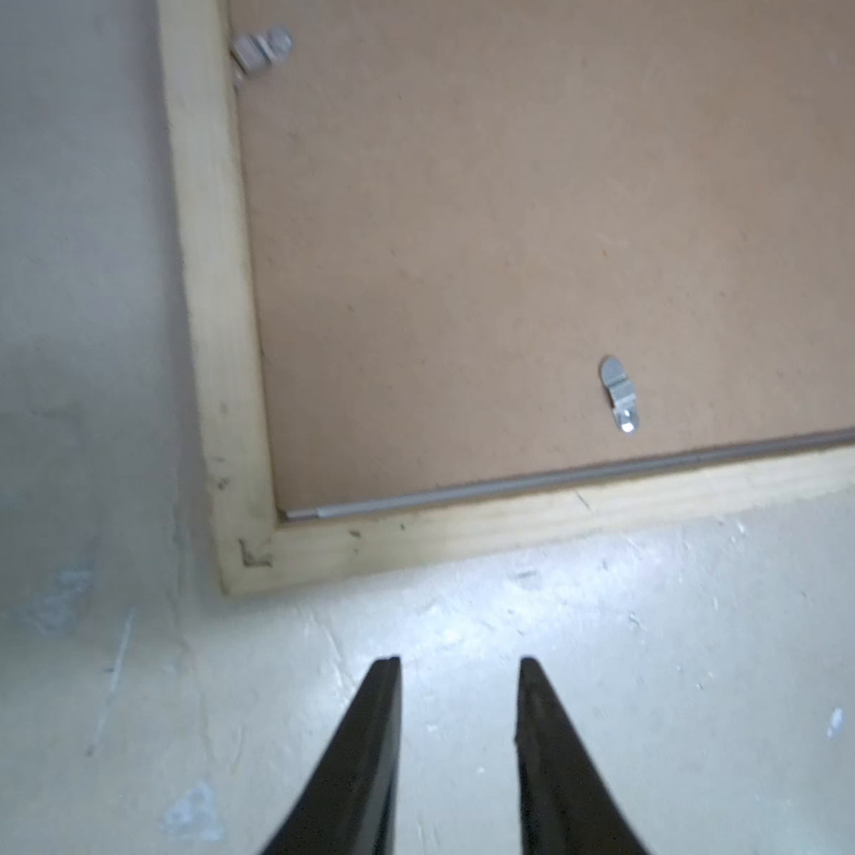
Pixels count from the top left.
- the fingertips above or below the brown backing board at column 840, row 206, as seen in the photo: below
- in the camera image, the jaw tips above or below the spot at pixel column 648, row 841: above
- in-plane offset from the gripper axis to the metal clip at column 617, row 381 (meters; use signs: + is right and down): (+0.056, -0.025)
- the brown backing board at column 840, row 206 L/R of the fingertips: right
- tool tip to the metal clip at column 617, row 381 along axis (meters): 0.087
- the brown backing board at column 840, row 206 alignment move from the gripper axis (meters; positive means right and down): (+0.147, -0.073)
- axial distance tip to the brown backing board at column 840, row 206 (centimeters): 12.9
